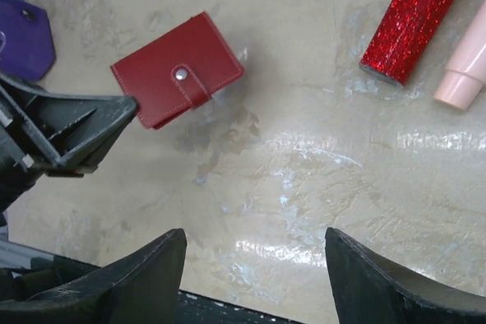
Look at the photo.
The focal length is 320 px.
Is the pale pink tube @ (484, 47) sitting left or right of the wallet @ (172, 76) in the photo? right
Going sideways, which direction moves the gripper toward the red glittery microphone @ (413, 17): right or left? right
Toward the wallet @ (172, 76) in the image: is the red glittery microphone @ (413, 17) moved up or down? down
